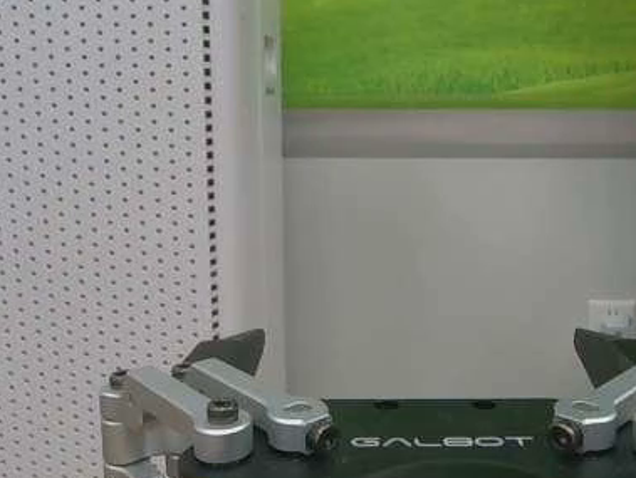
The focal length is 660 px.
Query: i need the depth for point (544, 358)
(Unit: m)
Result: 1.208
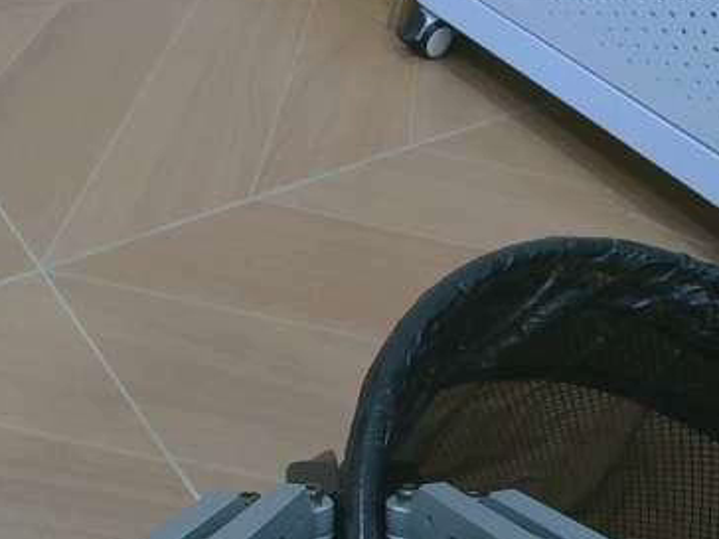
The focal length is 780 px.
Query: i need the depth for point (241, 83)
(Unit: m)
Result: 0.858
